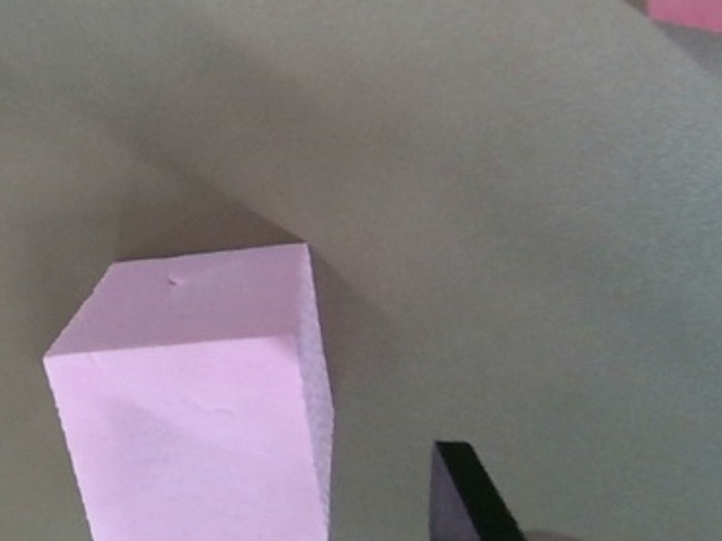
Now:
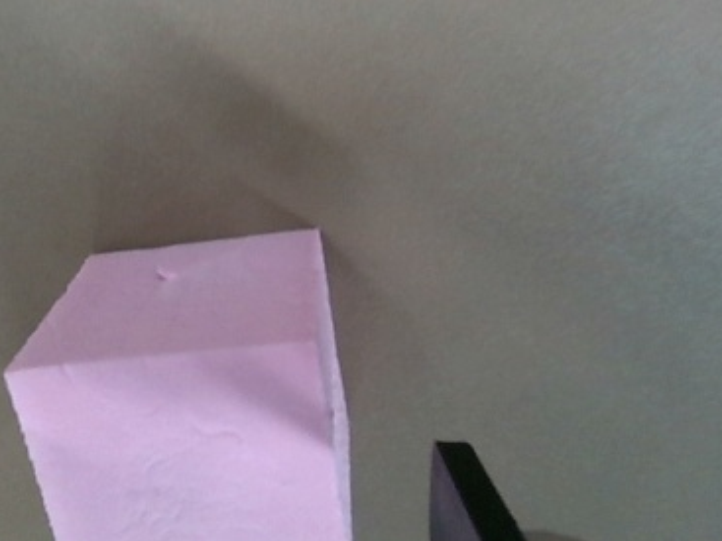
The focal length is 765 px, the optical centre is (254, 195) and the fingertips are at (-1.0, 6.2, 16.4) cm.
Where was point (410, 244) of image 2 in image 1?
[385, 257]
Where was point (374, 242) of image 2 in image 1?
[355, 255]
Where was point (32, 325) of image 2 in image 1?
[65, 320]
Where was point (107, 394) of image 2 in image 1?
[126, 377]
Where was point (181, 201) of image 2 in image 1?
[191, 218]
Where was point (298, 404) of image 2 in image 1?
[280, 387]
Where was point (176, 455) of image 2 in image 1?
[181, 428]
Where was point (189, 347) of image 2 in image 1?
[193, 339]
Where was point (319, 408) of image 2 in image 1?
[298, 390]
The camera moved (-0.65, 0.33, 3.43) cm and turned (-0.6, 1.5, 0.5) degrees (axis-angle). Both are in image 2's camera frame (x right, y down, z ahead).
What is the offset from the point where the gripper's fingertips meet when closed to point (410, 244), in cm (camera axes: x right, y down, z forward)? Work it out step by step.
Same point in image 1: (385, 257)
Lens distortion: small
Corrected for the turn = (385, 257) rotated by (0.6, -1.5, -0.5) degrees = (365, 248)
Shift in x = 365 - 410 = -45 px
Pixels from centre = 365 - 254 = 111 px
Depth = (focal length * move right - pixels from centre * move ahead) / shift = (765 * (-0.65) - 111 * 3.43) / (-45) = (-497.25 - 380.73) / (-45) = -877.98 / (-45) = 19.5 cm
Right of the camera = (x - centre x) * depth / focal length = (410 - 254) * 19.5 / 765 = 4.0 cm
Down from the camera = (y - centre y) * depth / focal length = (244 - 195) * 19.5 / 765 = 1.2 cm
Offset = (right, down, depth) - fingertips = (4.0, 1.2, 19.5) - (-1.0, 6.2, 16.4) = (5.0, -5.0, 3.1) cm
Between the fingers? no
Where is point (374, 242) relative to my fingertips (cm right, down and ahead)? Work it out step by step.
Same point in image 1: (355, 255)
Lens distortion: small
Corrected for the turn = (355, 255) rotated by (0.6, -1.5, -0.5) degrees = (335, 246)
Shift in x = 335 - 374 = -39 px
Pixels from centre = 335 - 254 = 81 px
Depth = (focal length * move right - pixels from centre * move ahead) / shift = (765 * (-0.65) - 81 * 3.43) / (-39) = (-497.25 - 277.83) / (-39) = -775.08 / (-39) = 19.9 cm
Right of the camera = (x - centre x) * depth / focal length = (374 - 254) * 19.9 / 765 = 3.1 cm
Down from the camera = (y - centre y) * depth / focal length = (242 - 195) * 19.9 / 765 = 1.2 cm
Offset = (right, down, depth) - fingertips = (3.1, 1.2, 19.9) - (-1.0, 6.2, 16.4) = (4.1, -5.0, 3.5) cm
Between the fingers? no
